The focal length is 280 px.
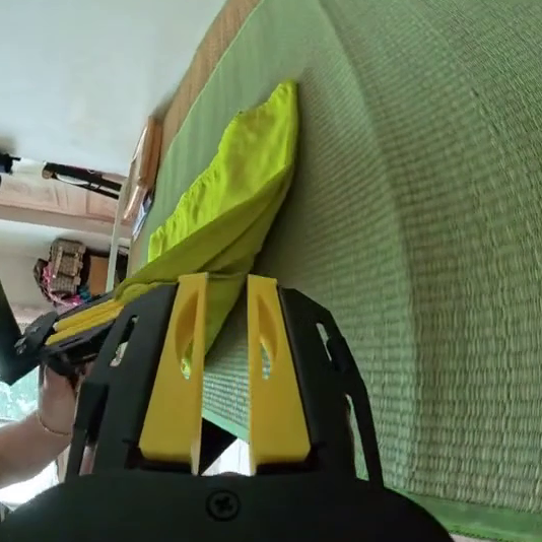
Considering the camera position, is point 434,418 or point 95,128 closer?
point 434,418

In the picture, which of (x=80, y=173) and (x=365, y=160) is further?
(x=80, y=173)

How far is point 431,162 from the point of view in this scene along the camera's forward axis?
22.4cm

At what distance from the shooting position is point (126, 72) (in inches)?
41.95

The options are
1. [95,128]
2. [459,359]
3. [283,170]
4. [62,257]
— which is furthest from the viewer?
[62,257]

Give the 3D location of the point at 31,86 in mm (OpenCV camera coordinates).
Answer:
(-1164, -996, 943)

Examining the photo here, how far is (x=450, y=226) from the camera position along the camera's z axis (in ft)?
0.681

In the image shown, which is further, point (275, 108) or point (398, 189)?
point (275, 108)

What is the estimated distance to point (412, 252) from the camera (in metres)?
0.232

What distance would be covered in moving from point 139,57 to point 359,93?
124.1 cm

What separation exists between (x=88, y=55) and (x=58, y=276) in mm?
2825

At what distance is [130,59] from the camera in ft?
3.268

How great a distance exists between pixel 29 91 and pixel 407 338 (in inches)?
72.49

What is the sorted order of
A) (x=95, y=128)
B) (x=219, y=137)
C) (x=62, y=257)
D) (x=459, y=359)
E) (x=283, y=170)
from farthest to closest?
(x=62, y=257) > (x=95, y=128) > (x=219, y=137) > (x=283, y=170) > (x=459, y=359)

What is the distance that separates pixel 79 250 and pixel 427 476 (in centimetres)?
383.4

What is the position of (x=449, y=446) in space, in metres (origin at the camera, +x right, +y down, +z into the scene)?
(0.136, 0.122, 0.165)

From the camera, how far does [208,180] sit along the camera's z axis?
2.158 ft

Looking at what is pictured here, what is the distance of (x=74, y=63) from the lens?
0.919 metres

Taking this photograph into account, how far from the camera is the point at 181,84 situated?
117.0cm

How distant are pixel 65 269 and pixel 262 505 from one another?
378.3cm

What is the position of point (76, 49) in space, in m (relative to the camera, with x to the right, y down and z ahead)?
(-0.801, -1.024, 0.849)

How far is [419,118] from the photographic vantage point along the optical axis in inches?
9.25

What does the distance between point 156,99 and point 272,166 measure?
129.5 cm
